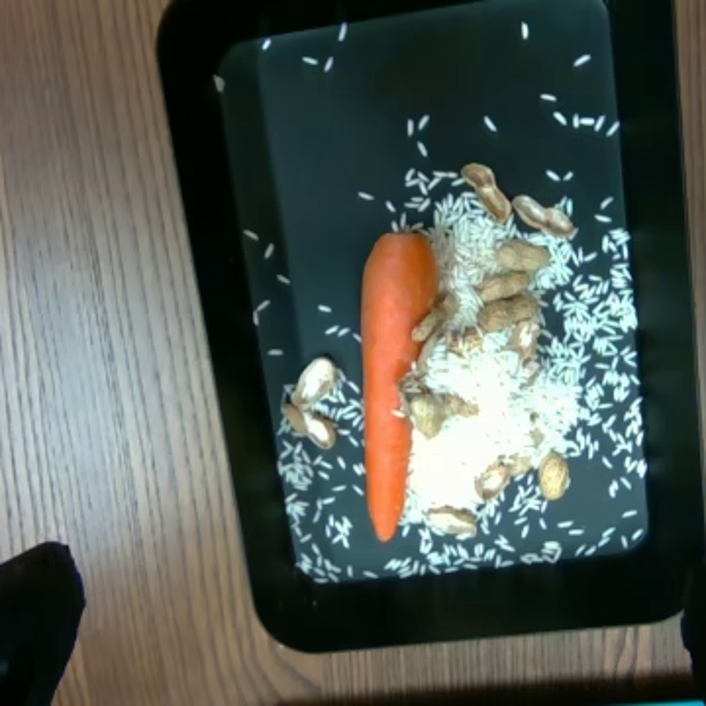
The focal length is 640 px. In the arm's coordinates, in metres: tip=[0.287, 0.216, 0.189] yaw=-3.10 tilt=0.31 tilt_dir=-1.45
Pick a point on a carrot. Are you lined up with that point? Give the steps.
Carrot: pixel (403, 271)
Going straight down, the gripper lands at: (394, 379)
Error right in the image ≈ 0.004 m
Error up in the image ≈ 0.044 m
Image right, in the arm's axes = (cos(yaw), sin(yaw)) = (cos(-3.10), sin(-3.10)) = (-0.999, -0.042)
Image up, in the arm's axes = (-sin(yaw), cos(yaw)) = (0.042, -0.999)
Move = error right × image right + error up × image up = 0.004 × (-0.999, -0.042) + 0.044 × (0.042, -0.999) = (-0.002, -0.044) m
New position = tip + move = (0.287, 0.216) + (-0.002, -0.044) = (0.285, 0.172) m
Length of the move = √((-0.002)² + (-0.044)²) = 0.044 m
Lined up (within 0.02 m)? 0.044 ≥ 0.02, so no
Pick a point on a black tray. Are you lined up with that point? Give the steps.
Black tray: pixel (614, 589)
Going straight down, the gripper lands at: (394, 379)
Error right in the image ≈ 0.104 m
Error up in the image ≈ -0.102 m
Image right, in the arm's axes = (cos(yaw), sin(yaw)) = (cos(-3.10), sin(-3.10)) = (-0.999, -0.042)
Image up, in the arm's axes = (-sin(yaw), cos(yaw)) = (0.042, -0.999)
Move = error right × image right + error up × image up = 0.104 × (-0.999, -0.042) + (-0.102) × (0.042, -0.999) = (-0.108, 0.098) m
New position = tip + move = (0.287, 0.216) + (-0.108, 0.098) = (0.179, 0.314) m
Length of the move = √((-0.108)² + 0.098²) = 0.146 m
Lined up (within 0.02 m)? 0.146 ≥ 0.02, so no
